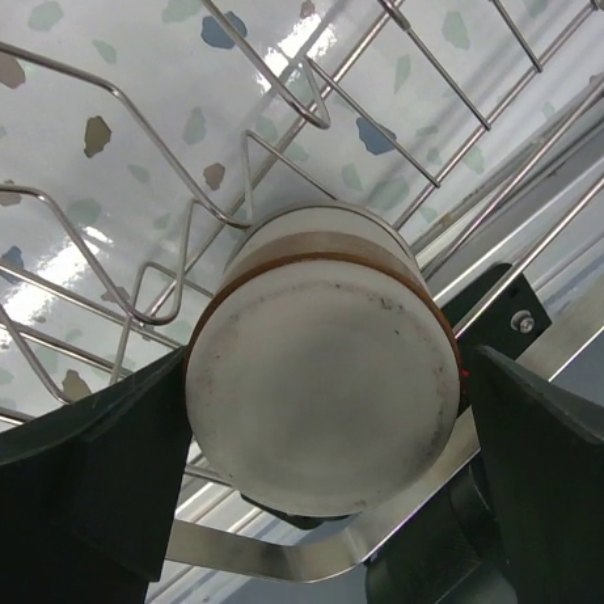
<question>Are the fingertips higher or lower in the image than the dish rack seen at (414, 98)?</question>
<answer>Lower</answer>
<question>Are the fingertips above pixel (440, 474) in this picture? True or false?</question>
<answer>True</answer>
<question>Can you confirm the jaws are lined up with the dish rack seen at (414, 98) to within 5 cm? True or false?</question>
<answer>True</answer>
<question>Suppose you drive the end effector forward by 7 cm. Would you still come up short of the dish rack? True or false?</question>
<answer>True</answer>
